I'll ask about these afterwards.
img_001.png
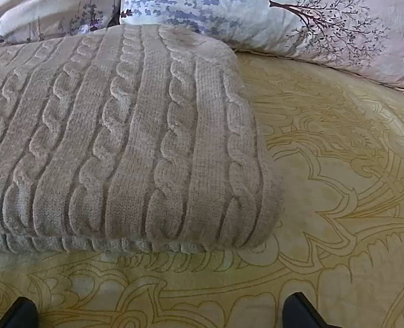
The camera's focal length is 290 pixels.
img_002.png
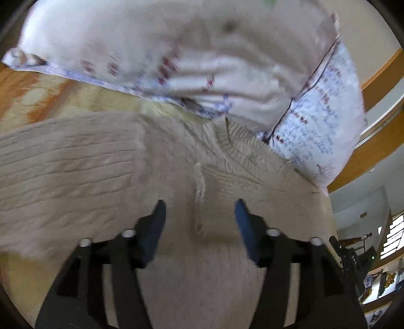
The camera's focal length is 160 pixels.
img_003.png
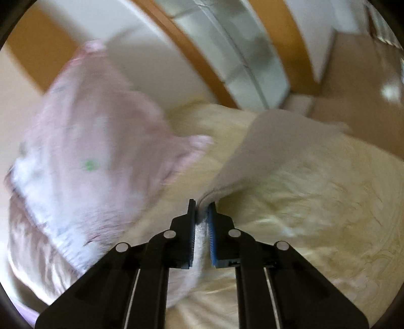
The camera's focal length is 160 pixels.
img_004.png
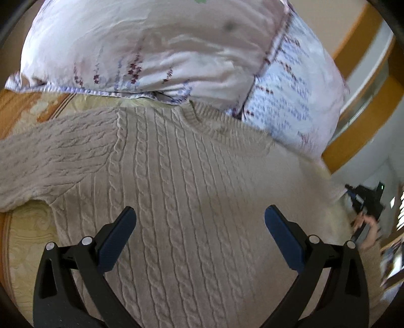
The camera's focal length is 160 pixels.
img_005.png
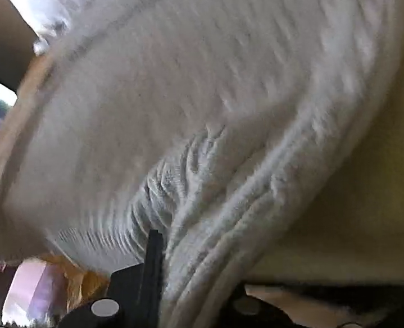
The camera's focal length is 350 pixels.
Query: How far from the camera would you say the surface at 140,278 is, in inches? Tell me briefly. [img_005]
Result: 3.6 inches.
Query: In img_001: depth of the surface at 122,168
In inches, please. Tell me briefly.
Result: 3.8 inches.
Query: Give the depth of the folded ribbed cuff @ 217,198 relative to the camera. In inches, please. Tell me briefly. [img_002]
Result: The depth is 7.0 inches.
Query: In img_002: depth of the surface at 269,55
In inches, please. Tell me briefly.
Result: The surface at 269,55 sits about 6.4 inches away.
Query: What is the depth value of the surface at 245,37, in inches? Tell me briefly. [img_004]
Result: Looks like 8.1 inches.
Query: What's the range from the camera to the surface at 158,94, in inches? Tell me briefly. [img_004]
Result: Somewhere near 10.3 inches.
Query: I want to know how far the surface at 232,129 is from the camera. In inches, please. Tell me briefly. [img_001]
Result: Its depth is about 4.6 inches.
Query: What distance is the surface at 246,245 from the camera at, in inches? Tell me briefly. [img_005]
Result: Somewhere near 3.5 inches.
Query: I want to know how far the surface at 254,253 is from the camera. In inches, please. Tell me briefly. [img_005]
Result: Roughly 3.5 inches.
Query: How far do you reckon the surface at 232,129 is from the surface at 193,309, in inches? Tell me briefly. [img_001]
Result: roughly 2.8 inches
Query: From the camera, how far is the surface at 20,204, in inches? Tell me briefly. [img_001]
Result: Approximately 3.4 inches.
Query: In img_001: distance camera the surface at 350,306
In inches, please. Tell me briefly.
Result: Estimated at 4.2 inches.
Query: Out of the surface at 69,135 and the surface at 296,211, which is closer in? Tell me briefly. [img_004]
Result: I'd say the surface at 69,135.
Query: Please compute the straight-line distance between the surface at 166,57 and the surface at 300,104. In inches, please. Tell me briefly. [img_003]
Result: roughly 43.7 inches
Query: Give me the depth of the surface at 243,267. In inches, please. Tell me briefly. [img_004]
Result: Approximately 5.8 inches.
